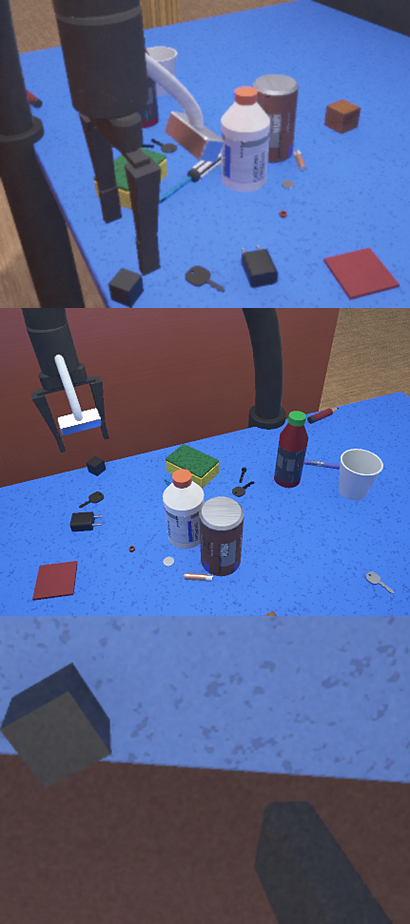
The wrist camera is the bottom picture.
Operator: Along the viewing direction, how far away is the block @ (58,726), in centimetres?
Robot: 15 centimetres from the camera.
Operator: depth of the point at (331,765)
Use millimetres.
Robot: The depth is 213 millimetres.
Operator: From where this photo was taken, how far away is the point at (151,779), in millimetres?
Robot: 815 millimetres or so.
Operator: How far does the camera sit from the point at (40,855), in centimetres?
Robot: The camera is 61 centimetres from the point at (40,855).
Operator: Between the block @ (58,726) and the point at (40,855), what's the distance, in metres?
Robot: My estimate is 0.50 metres.
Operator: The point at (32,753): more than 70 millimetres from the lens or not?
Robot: Yes.
